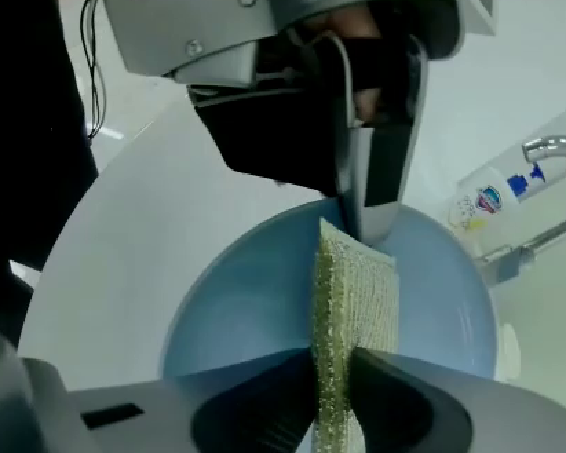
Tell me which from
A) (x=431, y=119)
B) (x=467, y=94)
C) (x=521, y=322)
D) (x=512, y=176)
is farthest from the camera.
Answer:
(x=431, y=119)

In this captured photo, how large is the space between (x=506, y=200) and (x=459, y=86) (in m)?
0.58

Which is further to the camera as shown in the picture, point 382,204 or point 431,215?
point 431,215

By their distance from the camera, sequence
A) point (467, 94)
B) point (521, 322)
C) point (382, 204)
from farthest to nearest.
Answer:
1. point (467, 94)
2. point (521, 322)
3. point (382, 204)

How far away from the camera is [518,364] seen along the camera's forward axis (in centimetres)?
12.1

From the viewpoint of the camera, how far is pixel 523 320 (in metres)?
0.20

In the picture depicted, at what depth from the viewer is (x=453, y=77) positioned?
0.50m

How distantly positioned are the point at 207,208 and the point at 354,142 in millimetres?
284

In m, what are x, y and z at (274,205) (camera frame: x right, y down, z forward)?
(-0.015, -0.035, 0.362)

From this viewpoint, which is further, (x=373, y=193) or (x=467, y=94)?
(x=467, y=94)

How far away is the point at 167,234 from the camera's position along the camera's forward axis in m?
0.28

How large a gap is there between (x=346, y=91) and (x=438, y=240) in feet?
0.39

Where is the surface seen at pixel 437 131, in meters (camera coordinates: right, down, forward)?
(0.457, -0.313, 0.502)

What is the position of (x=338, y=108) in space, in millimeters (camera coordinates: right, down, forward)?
(19, -45, 72)

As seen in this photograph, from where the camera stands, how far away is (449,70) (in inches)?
21.07

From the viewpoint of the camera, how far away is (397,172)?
0.262 ft

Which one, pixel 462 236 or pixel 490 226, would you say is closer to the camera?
pixel 490 226

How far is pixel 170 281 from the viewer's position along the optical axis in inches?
10.38

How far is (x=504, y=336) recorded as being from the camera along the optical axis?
0.14 m

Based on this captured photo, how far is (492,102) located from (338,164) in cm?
62.3

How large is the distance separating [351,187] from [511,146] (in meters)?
0.49

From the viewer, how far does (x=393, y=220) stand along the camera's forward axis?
0.10 metres

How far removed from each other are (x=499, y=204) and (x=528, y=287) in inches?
9.13
